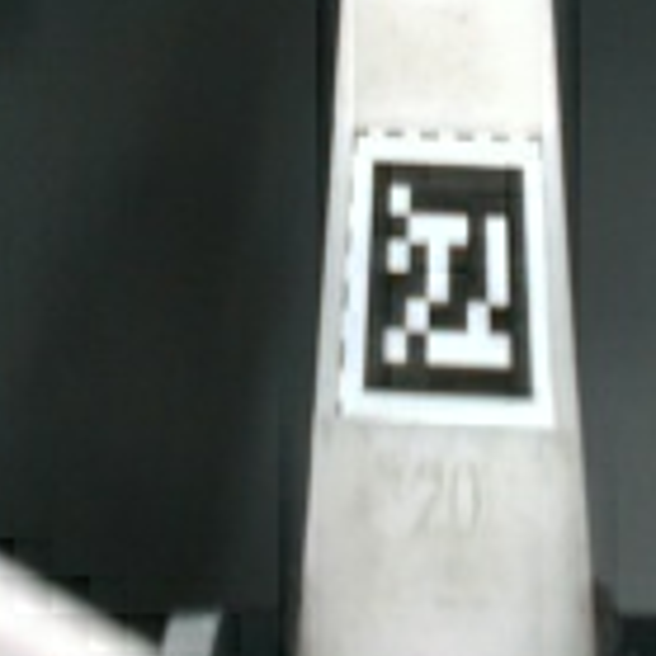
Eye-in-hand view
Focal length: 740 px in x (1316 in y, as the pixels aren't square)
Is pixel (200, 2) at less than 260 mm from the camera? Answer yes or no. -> yes
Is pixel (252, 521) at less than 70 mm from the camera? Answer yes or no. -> no
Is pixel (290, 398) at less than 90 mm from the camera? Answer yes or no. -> no
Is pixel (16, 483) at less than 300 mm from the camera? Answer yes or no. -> yes
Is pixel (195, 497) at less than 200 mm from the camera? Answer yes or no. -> yes
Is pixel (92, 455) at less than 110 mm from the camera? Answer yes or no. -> no
